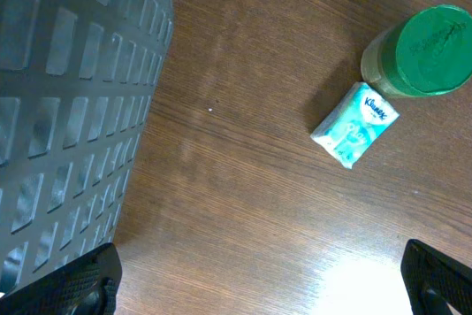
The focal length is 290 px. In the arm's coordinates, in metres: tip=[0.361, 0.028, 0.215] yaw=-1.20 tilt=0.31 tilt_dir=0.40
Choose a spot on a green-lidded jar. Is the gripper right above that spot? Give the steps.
Green-lidded jar: pixel (420, 61)
Going straight down, the gripper lands at: (263, 156)
Offset right in the image ≈ 0.119 m
Offset up in the image ≈ 0.088 m
Image right, in the arm's axes = (cos(yaw), sin(yaw)) = (cos(-1.20), sin(-1.20)) = (0.362, -0.932)
Image up, in the arm's axes = (-sin(yaw), cos(yaw)) = (0.932, 0.362)
Move = offset right · image right + offset up · image up = 0.119 · (0.362, -0.932) + 0.088 · (0.932, 0.362) = (0.125, -0.079) m
Goal = tip + move = (0.361, 0.028) + (0.125, -0.079) = (0.486, -0.051) m
Length of the move = √(0.125² + (-0.079)²) = 0.148 m
Lined up (within 0.02 m)? 0.148 ≥ 0.02, so no
